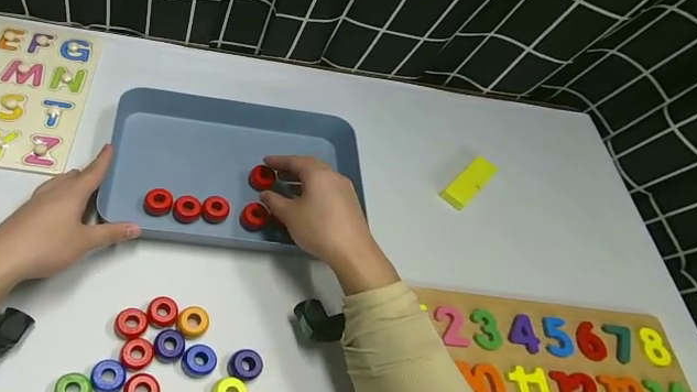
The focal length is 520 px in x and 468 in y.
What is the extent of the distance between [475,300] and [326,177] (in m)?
0.224

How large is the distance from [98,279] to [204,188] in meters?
0.148

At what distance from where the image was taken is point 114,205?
0.490 m

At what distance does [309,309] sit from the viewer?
48.5 cm

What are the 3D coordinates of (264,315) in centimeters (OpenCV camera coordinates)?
(-7.9, 12.3, 50.0)

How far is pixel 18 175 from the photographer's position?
45.8cm

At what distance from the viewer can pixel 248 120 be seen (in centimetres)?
60.2

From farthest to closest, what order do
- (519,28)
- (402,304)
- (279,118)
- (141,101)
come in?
1. (519,28)
2. (279,118)
3. (141,101)
4. (402,304)

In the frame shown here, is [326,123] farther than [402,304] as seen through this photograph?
Yes

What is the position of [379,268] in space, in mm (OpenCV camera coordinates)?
(21, 62, 440)

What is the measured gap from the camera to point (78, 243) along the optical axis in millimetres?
392

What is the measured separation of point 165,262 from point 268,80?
289mm

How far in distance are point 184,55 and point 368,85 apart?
0.243 metres

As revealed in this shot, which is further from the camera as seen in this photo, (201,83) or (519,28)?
(519,28)

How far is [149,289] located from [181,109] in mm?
230

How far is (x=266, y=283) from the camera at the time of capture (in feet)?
1.697

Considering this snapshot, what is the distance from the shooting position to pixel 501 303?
0.603 metres

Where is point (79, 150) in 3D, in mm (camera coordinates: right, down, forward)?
(-279, -51, 504)

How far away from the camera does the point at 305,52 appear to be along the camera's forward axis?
683mm

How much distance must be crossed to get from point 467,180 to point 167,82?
37.9 cm

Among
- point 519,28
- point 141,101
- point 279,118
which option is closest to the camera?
point 141,101

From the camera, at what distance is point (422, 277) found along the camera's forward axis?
23.71 inches

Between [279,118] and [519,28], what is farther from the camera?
[519,28]
